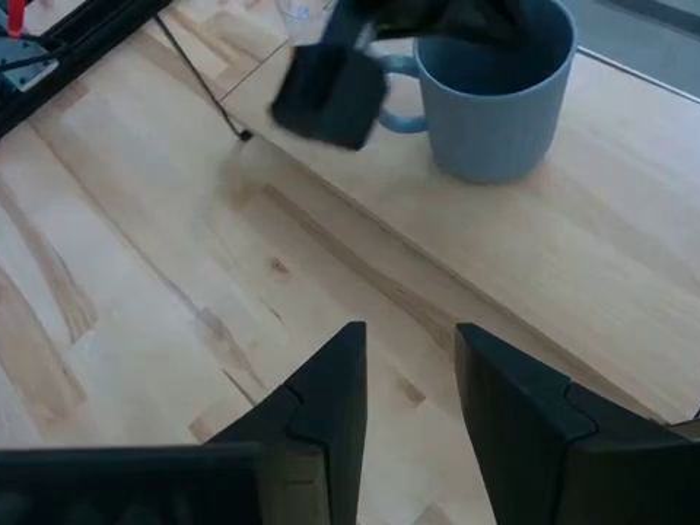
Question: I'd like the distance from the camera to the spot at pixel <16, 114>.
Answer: 53 cm.

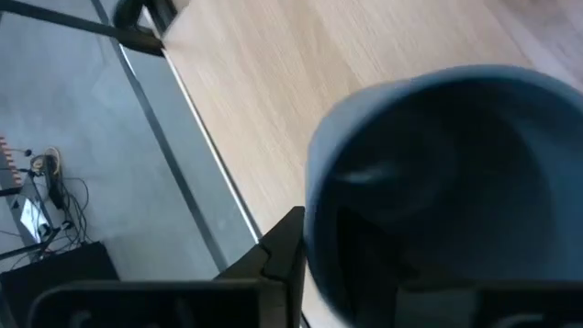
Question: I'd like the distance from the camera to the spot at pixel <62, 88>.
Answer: 211 cm.

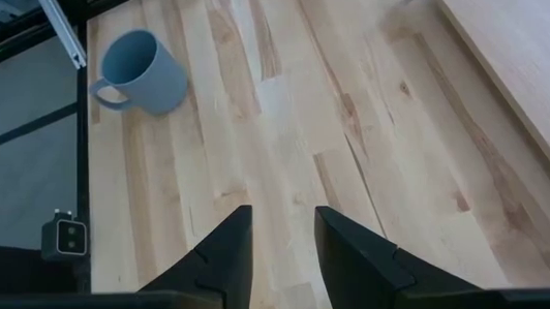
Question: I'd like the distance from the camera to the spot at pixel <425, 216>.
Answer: 35 cm.

